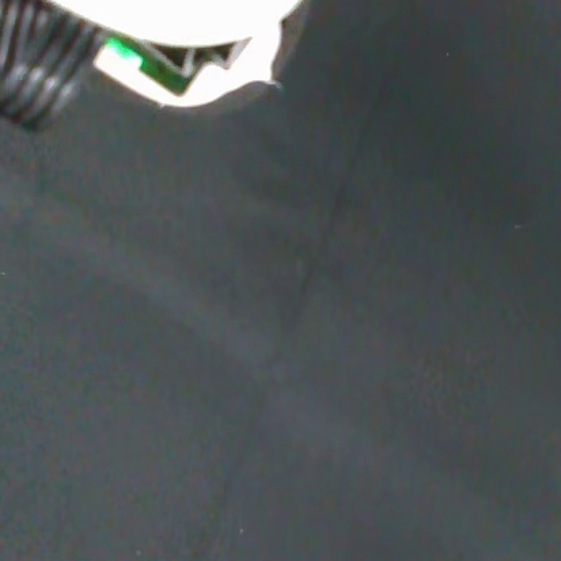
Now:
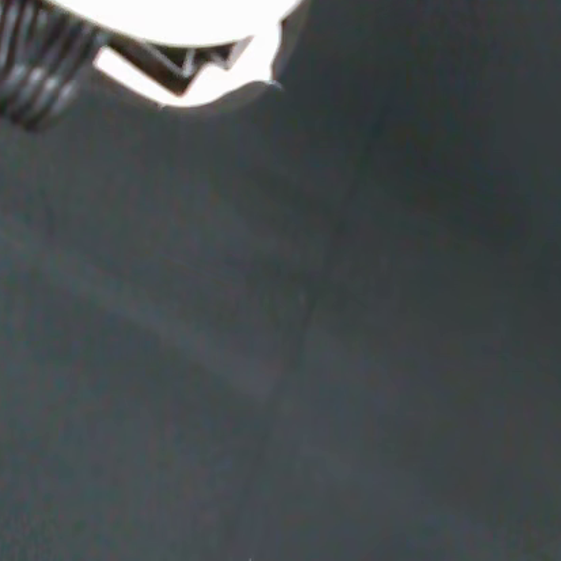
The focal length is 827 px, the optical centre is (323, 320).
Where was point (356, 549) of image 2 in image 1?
[350, 523]
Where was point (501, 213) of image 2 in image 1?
[504, 191]
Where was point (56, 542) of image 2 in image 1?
[41, 504]
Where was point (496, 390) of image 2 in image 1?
[495, 369]
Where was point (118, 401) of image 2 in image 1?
[109, 362]
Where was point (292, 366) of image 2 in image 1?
[288, 335]
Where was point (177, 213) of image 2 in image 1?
[173, 174]
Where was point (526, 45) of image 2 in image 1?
[531, 23]
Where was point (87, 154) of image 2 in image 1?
[81, 109]
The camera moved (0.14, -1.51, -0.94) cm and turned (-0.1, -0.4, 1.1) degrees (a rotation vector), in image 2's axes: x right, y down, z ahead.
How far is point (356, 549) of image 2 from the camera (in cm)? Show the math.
In image 1: (350, 523)
Lens distortion: small
Corrected for the turn = (350, 523) rotated by (0.1, 0.4, -1.1) degrees = (360, 521)
Shift in y = 521 - 549 = -28 px
Pixels from centre = 521 - 320 = 201 px
Depth = (focal length × move down - pixels from centre × move ahead) / shift = (827 × (-1.51) - 201 × (-0.94)) / (-28) = (-1248.77 - (-188.94)) / (-28) = -1059.83 / (-28) = 37.9 cm
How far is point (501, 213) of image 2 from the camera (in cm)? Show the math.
In image 1: (504, 191)
Lens distortion: small
Corrected for the turn = (504, 191) rotated by (0.1, 0.4, -1.1) degrees = (508, 186)
Shift in y = 186 - 213 = -27 px
Pixels from centre = 186 - 320 = -134 px
Depth = (focal length × move down - pixels from centre × move ahead) / shift = (827 × (-1.51) - (-134) × (-0.94)) / (-27) = (-1248.77 - 125.96) / (-27) = -1374.73 / (-27) = 50.9 cm
